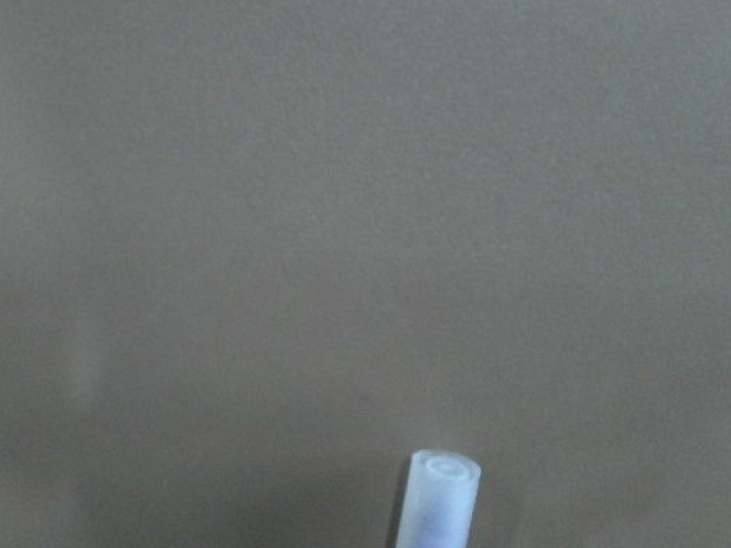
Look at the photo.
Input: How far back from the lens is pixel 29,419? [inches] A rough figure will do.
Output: Around 6 in.
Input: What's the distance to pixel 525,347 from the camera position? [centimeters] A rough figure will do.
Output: 15 cm from the camera.
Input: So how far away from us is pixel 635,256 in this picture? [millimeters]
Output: The depth is 148 mm.
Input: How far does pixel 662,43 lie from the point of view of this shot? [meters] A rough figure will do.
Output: Estimated at 0.14 m.
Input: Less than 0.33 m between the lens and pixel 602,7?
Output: yep
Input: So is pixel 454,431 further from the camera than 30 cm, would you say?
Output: nope
